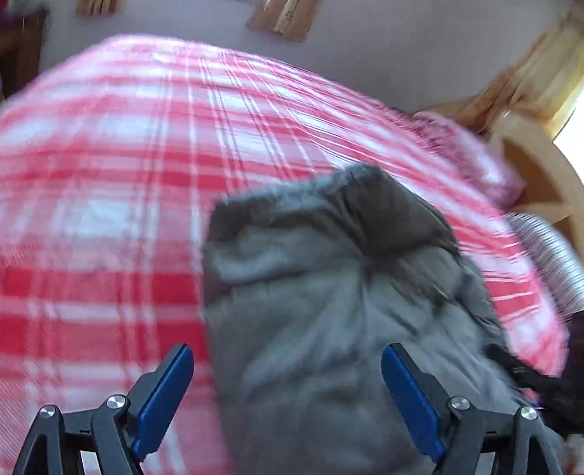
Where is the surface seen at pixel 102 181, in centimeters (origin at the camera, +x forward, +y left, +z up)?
(20.5, 17.5, 5.8)

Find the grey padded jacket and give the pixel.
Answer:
[328,322]

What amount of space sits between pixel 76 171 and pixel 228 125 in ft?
0.74

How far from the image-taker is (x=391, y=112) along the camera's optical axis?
118.6 centimetres

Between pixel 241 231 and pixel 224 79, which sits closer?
pixel 241 231

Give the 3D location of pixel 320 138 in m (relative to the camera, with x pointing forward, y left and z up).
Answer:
(0.467, -0.051, 0.180)

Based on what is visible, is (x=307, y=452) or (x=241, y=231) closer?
(x=307, y=452)

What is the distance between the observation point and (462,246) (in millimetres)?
441

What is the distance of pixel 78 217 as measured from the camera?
170mm

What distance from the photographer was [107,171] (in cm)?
21.5

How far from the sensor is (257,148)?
0.35 m

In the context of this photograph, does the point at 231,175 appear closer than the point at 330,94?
Yes

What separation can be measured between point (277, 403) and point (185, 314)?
83 mm

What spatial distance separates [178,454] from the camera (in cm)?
9.9

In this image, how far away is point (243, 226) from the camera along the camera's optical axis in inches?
7.59

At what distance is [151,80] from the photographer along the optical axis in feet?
1.34

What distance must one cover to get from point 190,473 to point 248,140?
364 millimetres

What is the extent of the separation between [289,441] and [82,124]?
1.278ft
